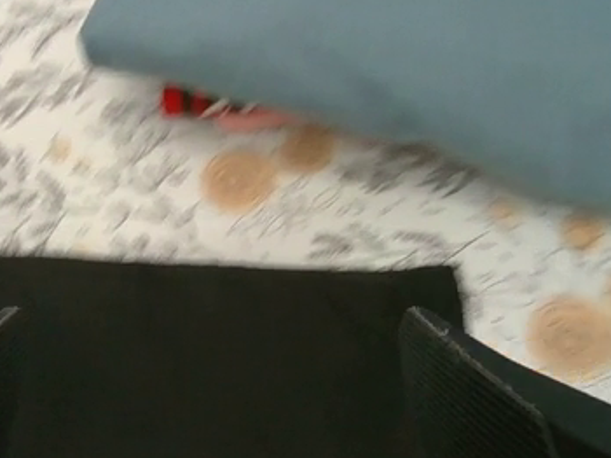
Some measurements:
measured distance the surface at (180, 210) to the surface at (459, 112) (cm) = 15.1
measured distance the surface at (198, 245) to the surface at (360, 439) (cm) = 12.6
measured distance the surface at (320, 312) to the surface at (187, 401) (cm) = 7.8
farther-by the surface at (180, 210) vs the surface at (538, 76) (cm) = 5.5
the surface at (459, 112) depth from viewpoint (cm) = 31.2
